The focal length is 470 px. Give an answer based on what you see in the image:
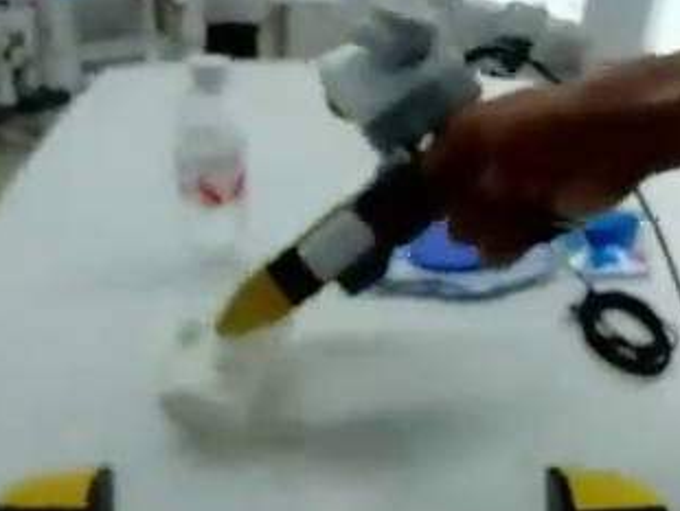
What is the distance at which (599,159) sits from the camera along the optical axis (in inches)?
6.99

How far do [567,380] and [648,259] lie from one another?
28.7cm

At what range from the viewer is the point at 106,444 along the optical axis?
239 millimetres

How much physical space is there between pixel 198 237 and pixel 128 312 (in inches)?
3.30

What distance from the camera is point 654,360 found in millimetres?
336

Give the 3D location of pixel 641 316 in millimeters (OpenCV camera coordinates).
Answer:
(301, 57, 391)

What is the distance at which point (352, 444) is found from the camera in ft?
0.87

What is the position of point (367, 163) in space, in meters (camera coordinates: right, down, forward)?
(0.036, -0.119, 0.594)

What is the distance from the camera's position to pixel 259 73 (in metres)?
0.95

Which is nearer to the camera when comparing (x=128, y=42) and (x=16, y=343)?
(x=16, y=343)

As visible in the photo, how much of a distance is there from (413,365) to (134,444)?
19.6cm

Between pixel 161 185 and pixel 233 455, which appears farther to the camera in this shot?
pixel 161 185

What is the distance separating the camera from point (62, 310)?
1.062 feet

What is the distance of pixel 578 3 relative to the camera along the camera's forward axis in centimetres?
273.7

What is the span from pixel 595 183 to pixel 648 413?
235 millimetres

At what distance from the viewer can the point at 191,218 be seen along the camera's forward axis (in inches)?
14.09

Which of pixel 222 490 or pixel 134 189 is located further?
pixel 134 189

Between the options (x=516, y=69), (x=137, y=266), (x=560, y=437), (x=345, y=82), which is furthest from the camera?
(x=516, y=69)

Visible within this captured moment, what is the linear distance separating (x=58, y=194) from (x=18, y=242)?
0.10 meters

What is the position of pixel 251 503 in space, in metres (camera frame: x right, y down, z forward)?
(-0.048, 0.135, 0.225)

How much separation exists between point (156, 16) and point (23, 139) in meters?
1.15

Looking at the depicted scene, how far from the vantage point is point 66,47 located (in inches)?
77.20

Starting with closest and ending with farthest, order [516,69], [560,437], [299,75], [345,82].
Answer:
[345,82] < [560,437] < [299,75] < [516,69]
